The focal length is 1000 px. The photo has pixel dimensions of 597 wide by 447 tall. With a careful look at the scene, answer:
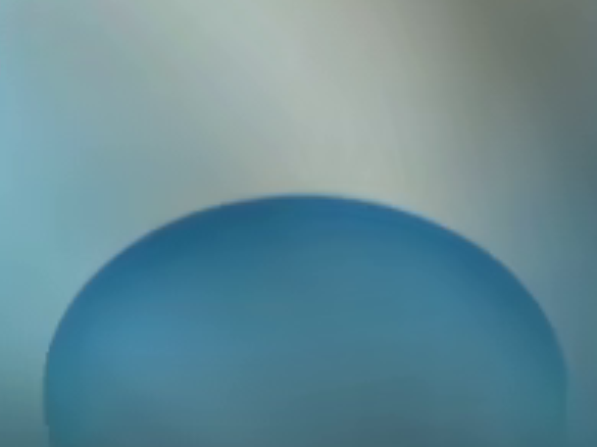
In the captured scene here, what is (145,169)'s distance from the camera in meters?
0.063

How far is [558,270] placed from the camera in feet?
0.219

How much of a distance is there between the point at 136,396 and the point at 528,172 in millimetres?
31

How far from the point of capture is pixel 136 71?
0.198 ft

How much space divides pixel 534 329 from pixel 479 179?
0.012 metres

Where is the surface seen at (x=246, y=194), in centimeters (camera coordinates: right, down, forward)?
(-0.3, -0.2, 6.4)

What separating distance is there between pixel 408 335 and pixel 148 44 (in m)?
0.026

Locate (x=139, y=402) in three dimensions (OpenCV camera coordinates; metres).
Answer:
(-0.011, 0.013, 0.071)

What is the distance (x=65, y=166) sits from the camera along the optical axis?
6.3 centimetres

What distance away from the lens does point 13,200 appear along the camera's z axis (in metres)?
0.064

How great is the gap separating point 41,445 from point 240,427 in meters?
0.015

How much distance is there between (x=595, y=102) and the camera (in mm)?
62

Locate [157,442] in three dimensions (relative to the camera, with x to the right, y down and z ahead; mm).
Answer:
(-10, 16, 73)

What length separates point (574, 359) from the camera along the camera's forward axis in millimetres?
70

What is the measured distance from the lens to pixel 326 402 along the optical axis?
0.234 feet

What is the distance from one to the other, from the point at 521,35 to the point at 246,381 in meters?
0.030

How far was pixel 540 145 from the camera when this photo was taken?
63 millimetres

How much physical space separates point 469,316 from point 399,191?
0.036ft
